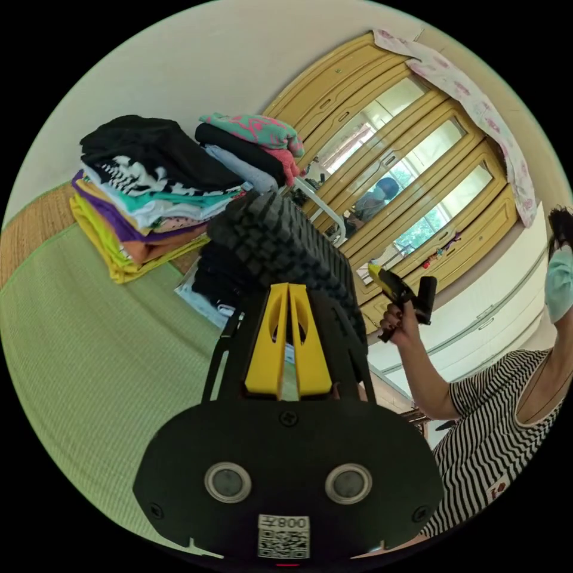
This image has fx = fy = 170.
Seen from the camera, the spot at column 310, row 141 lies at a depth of 95.6 cm.
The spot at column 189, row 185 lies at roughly 27.2 cm from the camera.
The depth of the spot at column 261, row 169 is 68.3 cm.
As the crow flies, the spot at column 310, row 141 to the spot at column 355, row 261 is 107.6 cm.
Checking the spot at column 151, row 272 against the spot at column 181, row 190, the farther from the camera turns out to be the spot at column 151, row 272.
